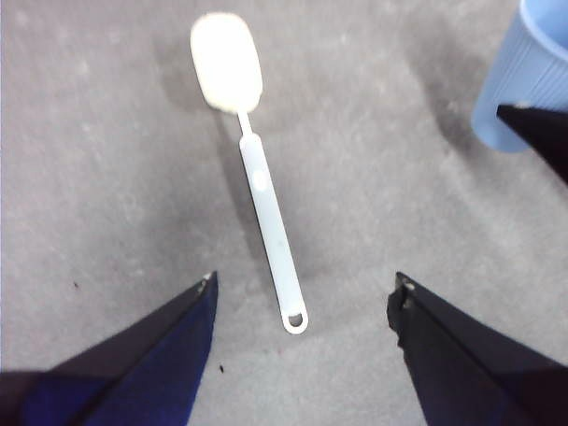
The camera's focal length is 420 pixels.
1. Suppose the blue ribbed cup gets packed so it sits right over the handle. In the photo, does the blue ribbed cup move right or left?
[A] right [B] left
B
2. If the blue ribbed cup and the handle traded places, would the blue ribbed cup end up to the right or left of the handle?
[A] left [B] right
A
